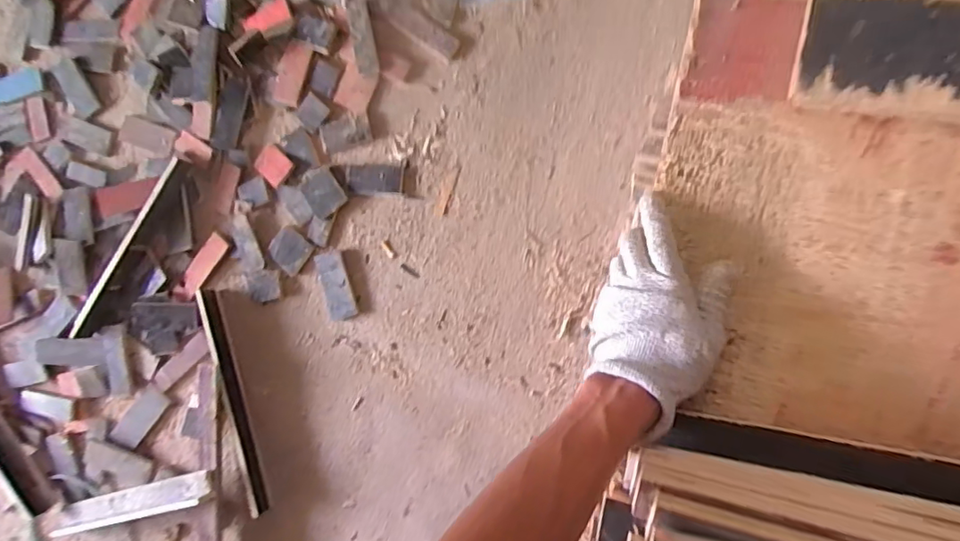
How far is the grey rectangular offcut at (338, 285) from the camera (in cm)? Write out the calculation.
Edge pixels: (325, 251), (346, 320)
Real size ≈ 16.3 cm
Apparent size = √((346 − 325)² + (320 − 251)²) = 72 px
Focal length ≈ 560 px
Depth = focal length × real size / apparent size = 560 × 16.3 / 72 = 126.8 cm
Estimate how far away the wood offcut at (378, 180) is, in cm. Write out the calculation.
Edge pixels: (345, 178), (404, 178)
Real size ≈ 13.2 cm
Apparent size = 404 − 345 = 59 px
Depth = focal length × real size / apparent size = 560 × 13.2 / 59 = 125.3 cm
